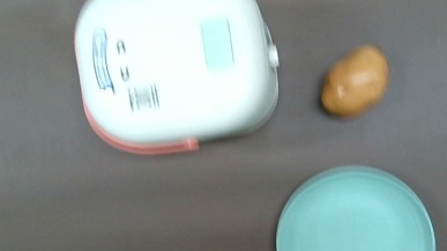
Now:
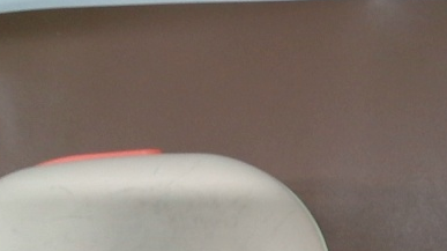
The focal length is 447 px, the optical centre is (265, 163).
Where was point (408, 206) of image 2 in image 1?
[321, 12]
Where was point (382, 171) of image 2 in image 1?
out of view
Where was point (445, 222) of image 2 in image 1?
[343, 19]
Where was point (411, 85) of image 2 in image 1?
out of view
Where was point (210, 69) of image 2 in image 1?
out of view
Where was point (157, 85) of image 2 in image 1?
out of view
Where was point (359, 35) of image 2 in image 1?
out of view
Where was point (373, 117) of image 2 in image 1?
out of view
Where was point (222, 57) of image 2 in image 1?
out of view
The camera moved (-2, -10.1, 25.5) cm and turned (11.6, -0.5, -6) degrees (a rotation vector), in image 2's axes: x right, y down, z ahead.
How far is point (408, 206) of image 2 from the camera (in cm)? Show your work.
In image 1: (321, 12)
Lens distortion: small
With the camera's turn undone = (321, 12) rotated by (-11.6, 0.5, 6) degrees = (333, 114)
Parallax in y = 114 - 206 = -92 px
Pixels from centre = 114 - 163 = -49 px
Depth = (focal length · move down - pixels from centre · move ahead) / parallax = (447 · (-10.1) - (-49) · 25.5) / (-92) = (-4514.7 - (-1249.5)) / (-92) = -3265.2 / (-92) = 35.5 cm
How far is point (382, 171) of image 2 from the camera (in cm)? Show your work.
In image 1: out of view, so can't triangulate
Depth by eye ≈ 35.5 cm
